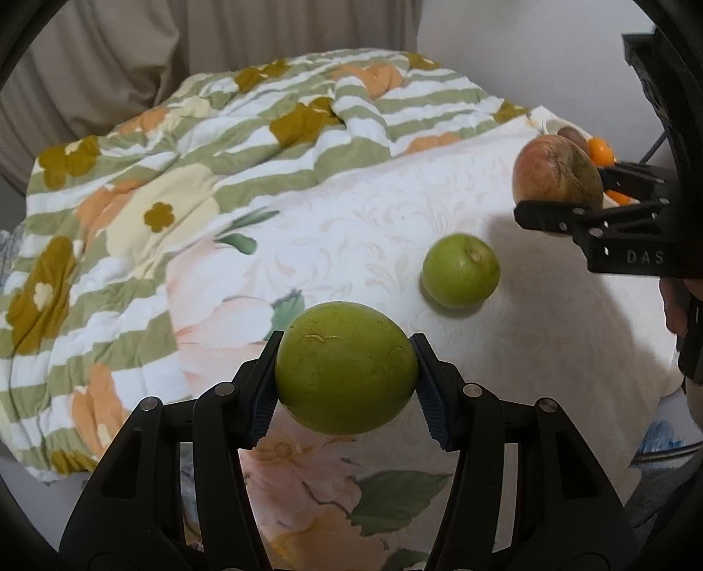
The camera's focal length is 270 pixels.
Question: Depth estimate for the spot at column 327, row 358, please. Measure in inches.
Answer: About 3.1 inches

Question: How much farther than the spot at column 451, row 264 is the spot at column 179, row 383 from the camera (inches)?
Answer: About 6.8 inches

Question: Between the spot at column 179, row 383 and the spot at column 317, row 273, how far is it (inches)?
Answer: About 12.5 inches

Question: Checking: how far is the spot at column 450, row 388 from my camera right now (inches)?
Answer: About 3.0 inches

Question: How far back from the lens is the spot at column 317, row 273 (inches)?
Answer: About 7.9 inches

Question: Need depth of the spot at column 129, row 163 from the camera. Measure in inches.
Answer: About 19.7 inches

